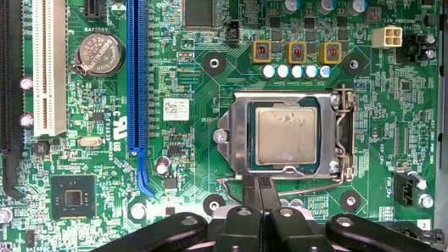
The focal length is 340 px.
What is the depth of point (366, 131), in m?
0.185
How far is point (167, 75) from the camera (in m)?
0.174
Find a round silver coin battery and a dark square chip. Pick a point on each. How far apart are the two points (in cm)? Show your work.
Round silver coin battery: pixel (97, 53), depth ≈ 16.5 cm
Dark square chip: pixel (198, 4), depth ≈ 17.4 cm
Offset across the image ≈ 5.6 cm
Depth offset = 17.4 - 16.5 = 0.9 cm
Total distance = √(offset across the image² + depth offset²) = √(5.6² + 0.9²) = 5.7 cm
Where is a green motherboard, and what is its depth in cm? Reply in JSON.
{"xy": [226, 52], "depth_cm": 17.7}
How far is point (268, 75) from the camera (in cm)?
17.1
